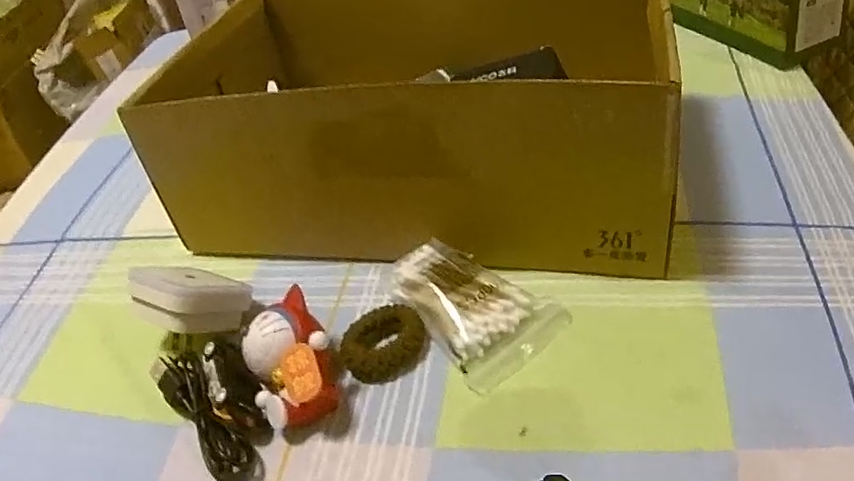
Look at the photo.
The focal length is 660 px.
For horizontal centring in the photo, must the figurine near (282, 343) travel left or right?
right
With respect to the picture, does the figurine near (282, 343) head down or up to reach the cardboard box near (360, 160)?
up
